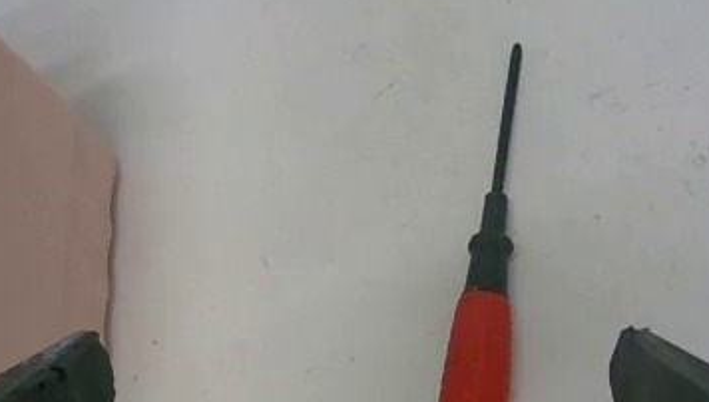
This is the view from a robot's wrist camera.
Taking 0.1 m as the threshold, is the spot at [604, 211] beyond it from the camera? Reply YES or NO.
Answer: YES
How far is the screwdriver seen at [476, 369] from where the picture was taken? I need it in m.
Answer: The screwdriver seen at [476, 369] sits about 0.278 m away.
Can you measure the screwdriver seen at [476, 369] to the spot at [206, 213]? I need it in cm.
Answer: Straight line: 14.8 cm.
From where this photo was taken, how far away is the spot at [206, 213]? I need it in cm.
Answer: Around 37.2 cm.
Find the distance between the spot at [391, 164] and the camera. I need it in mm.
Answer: Roughly 347 mm from the viewpoint.
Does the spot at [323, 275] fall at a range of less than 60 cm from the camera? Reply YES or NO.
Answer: YES
